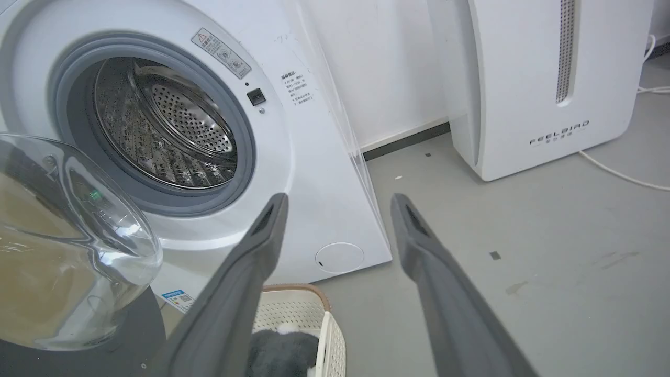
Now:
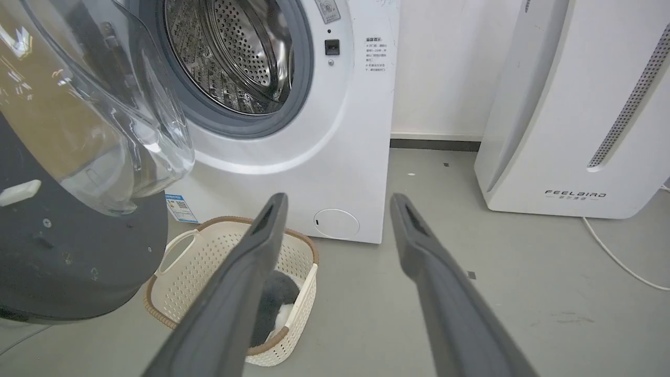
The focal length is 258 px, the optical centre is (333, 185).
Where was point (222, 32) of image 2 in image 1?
[171, 119]
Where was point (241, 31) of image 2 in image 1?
[187, 112]
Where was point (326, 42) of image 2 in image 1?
[249, 94]
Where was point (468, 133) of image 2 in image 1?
[434, 118]
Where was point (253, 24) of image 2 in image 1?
[196, 103]
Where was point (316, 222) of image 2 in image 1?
[319, 264]
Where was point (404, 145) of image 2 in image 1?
[382, 152]
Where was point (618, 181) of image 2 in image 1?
[594, 103]
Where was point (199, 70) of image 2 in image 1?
[160, 162]
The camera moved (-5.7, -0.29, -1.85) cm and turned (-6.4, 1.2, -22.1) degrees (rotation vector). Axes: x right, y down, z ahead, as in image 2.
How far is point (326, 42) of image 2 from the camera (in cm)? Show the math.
In image 1: (249, 94)
Lens distortion: small
With the camera's turn undone = (249, 94) rotated by (6.4, -1.2, 22.1) degrees = (287, 32)
Shift in x = 287 - 326 = -39 px
Pixels from centre = 287 - 333 = -46 px
Depth = (focal length * move right - pixels from centre * move ahead) / shift = (258 * (-5.7) - (-46) * (-1.85)) / (-39) = (-1470.6 - 85.1) / (-39) = -1555.7 / (-39) = 39.9 cm
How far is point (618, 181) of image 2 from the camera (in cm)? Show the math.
In image 1: (594, 103)
Lens distortion: too large to triangulate
Depth by eye: about 58.0 cm
